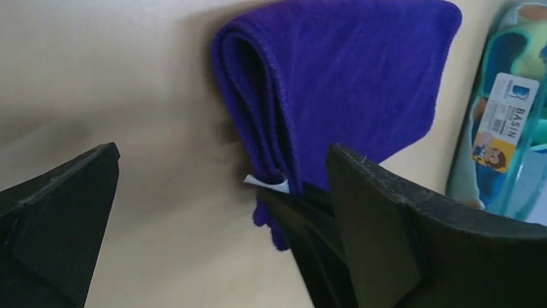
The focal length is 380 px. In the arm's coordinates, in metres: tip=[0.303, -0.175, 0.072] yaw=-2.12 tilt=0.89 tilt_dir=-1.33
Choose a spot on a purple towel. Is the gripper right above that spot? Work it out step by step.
Purple towel: at (317, 74)
Going straight down, the gripper lands at: (144, 114)
Offset right in the picture ≈ 0.123 m
Offset up in the picture ≈ 0.005 m
Picture right, in the arm's axes = (cos(yaw), sin(yaw)) = (cos(-2.12), sin(-2.12)) = (-0.522, -0.853)
Picture up, in the arm's axes = (-sin(yaw), cos(yaw)) = (0.853, -0.522)
Move = offset right × picture right + offset up × picture up = 0.123 × (-0.522, -0.853) + 0.005 × (0.853, -0.522) = (-0.060, -0.108) m
Goal = tip + move = (0.303, -0.175) + (-0.060, -0.108) = (0.243, -0.283) m
Distance to move = √((-0.060)² + (-0.108)²) = 0.124 m
Lined up (within 0.02 m)? 0.124 ≥ 0.02, so no
